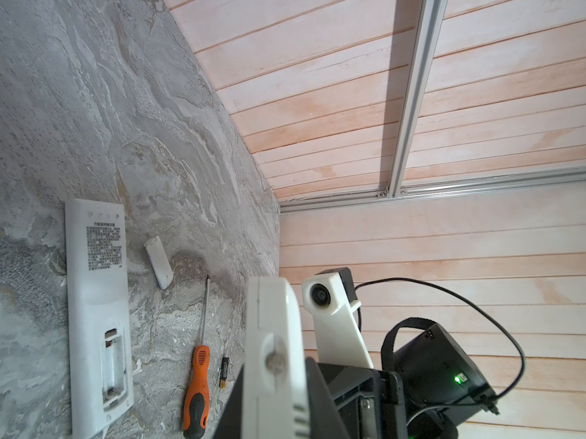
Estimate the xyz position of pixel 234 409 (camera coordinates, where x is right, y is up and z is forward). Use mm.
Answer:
(-16, -48, 67)

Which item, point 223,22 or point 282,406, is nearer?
point 282,406

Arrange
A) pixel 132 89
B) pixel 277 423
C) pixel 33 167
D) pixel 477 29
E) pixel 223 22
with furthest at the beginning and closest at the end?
pixel 477 29
pixel 223 22
pixel 132 89
pixel 33 167
pixel 277 423

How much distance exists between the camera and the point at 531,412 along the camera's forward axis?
0.637 m

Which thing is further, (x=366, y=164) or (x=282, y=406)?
(x=366, y=164)

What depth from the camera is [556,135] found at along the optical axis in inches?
26.92

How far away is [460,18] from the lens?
449mm

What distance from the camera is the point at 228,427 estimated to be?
62mm

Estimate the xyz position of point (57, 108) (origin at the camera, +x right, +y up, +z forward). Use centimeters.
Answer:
(-19.8, 8.7, 20.8)

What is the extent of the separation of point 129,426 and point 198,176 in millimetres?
307

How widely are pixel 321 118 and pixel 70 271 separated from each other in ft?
1.818

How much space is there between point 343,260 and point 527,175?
0.573 meters

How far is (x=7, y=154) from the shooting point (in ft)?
0.563

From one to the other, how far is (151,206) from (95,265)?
0.352 feet

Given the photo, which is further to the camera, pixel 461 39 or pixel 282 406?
pixel 461 39

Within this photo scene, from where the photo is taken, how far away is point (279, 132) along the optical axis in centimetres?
65.0

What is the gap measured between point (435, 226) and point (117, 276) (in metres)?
0.853

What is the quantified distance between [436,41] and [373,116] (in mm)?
199

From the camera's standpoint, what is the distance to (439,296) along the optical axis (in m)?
0.764

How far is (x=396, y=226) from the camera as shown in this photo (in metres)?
0.860

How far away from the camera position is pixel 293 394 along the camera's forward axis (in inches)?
2.43

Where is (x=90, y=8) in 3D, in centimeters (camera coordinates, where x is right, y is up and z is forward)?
(-20.0, 19.5, 24.8)

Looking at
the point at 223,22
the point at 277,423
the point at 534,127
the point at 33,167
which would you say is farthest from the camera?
the point at 534,127
